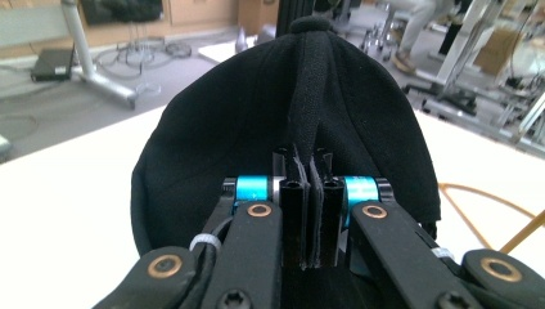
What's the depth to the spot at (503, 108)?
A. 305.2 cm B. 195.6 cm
B. 195.6 cm
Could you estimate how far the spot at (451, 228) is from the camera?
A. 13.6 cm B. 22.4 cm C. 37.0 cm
B. 22.4 cm
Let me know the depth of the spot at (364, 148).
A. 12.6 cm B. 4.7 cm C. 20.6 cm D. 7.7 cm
A. 12.6 cm
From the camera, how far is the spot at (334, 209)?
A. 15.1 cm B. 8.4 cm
B. 8.4 cm
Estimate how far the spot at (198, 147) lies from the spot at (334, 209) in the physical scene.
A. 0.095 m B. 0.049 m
A. 0.095 m
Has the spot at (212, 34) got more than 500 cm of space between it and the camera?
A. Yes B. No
B. No
